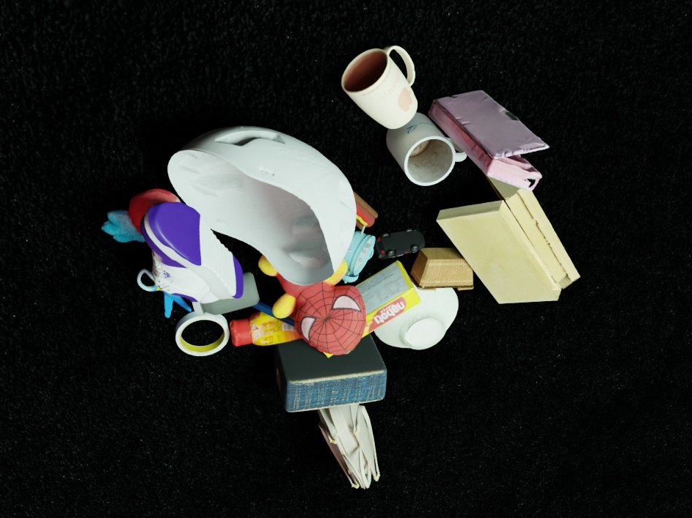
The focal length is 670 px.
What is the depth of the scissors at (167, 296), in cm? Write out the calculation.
Edges: (139, 271), (192, 310)
Real span across the line of sight: about 11.1 cm
Span in the image = sqrt((192 - 139)^2 + (310 - 271)^2) = 66 px
Distance = focal length * real span / span in the image = 670 * 11.1 / 66 = 112.7 cm
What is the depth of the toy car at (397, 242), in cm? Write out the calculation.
Edges: (375, 249), (424, 240)
Real span across the line of sight: about 9.0 cm
Span in the image = sqrt((424 - 375)^2 + (249 - 240)^2) = 50 px
Distance = focal length * real span / span in the image = 670 * 9.0 / 50 = 120.6 cm
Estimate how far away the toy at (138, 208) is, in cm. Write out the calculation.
Edges: (162, 189), (116, 240)
Real span across the line of sight: about 10.7 cm
Span in the image = sqrt((162 - 116)^2 + (240 - 189)^2) = 69 px
Distance = focal length * real span / span in the image = 670 * 10.7 / 69 = 103.9 cm
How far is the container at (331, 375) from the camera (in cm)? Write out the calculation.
Edges: (277, 380), (385, 365)
Real span across the line of sight: about 20.3 cm
Span in the image = sqrt((385 - 277)^2 + (380 - 365)^2) = 109 px
Distance = focal length * real span / span in the image = 670 * 20.3 / 109 = 124.8 cm
